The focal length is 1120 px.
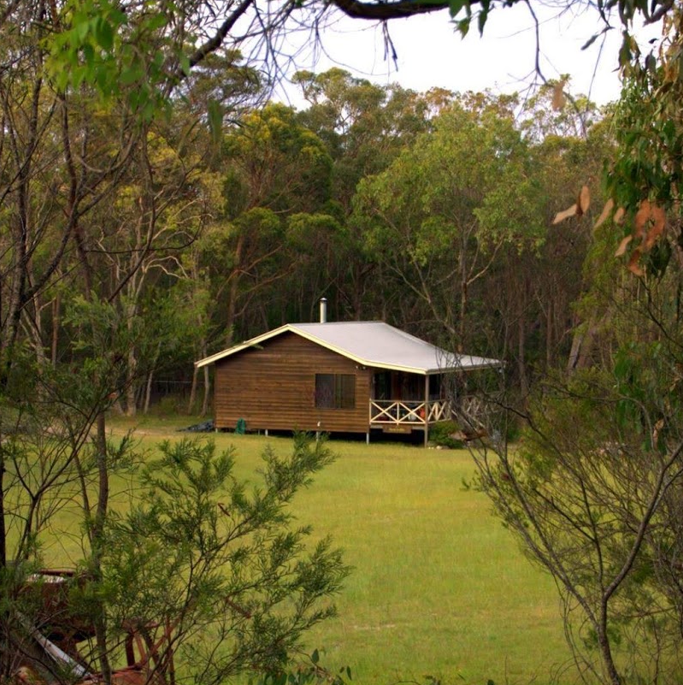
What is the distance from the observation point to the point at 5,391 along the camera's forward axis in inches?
153

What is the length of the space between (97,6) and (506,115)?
3818cm

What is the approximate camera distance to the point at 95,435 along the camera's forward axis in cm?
418

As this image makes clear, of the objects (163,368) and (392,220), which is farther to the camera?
(392,220)

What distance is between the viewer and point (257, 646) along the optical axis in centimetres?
423

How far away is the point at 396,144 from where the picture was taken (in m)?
46.3

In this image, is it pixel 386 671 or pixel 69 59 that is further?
pixel 386 671

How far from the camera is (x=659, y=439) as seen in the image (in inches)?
157

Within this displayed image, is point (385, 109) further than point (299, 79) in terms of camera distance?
Yes

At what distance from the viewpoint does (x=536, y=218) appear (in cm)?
3634

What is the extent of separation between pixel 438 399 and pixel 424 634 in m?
21.5

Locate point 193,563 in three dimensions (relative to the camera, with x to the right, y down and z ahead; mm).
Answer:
(-561, 836, 4217)

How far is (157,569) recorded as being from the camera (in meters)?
3.99

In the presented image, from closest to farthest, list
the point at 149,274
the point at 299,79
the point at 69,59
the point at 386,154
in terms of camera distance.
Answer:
the point at 69,59 < the point at 299,79 < the point at 149,274 < the point at 386,154

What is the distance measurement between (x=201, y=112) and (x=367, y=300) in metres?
43.6

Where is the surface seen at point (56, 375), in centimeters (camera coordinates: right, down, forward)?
(-102, 12, 401)

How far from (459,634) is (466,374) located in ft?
27.5

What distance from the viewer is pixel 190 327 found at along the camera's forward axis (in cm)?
411

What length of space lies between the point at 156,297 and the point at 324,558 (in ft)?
4.20

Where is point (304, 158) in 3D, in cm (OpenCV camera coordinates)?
(-135, -674, 4122)

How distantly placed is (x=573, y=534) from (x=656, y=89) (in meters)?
2.86

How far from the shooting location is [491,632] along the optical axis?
11.4 m

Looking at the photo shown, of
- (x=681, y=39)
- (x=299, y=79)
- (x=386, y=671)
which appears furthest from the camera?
(x=386, y=671)
